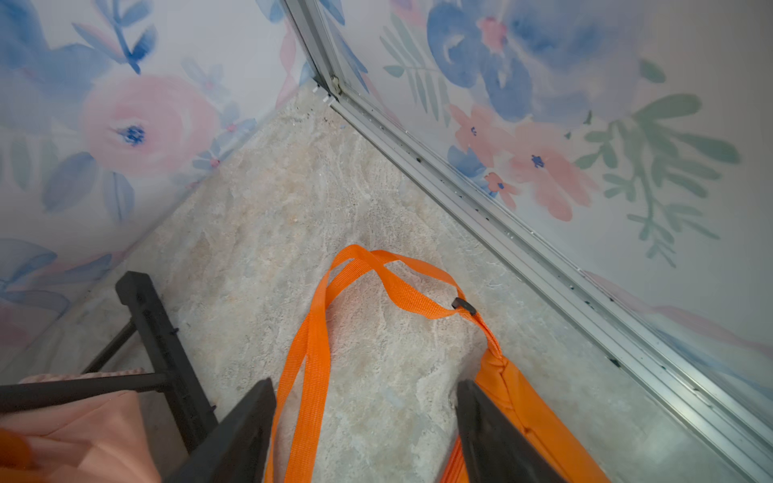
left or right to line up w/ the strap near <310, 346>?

Left.

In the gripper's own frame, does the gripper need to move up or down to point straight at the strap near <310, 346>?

Down.

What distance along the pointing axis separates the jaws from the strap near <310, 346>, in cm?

13.8 centimeters.

